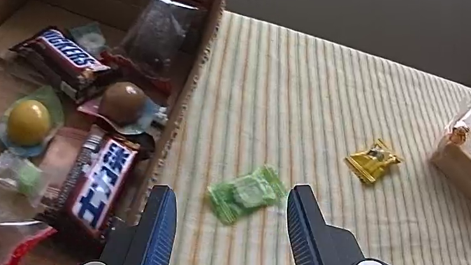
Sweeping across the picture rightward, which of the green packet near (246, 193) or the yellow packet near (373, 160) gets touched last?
the yellow packet
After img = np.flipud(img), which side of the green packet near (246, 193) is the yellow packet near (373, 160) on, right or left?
right
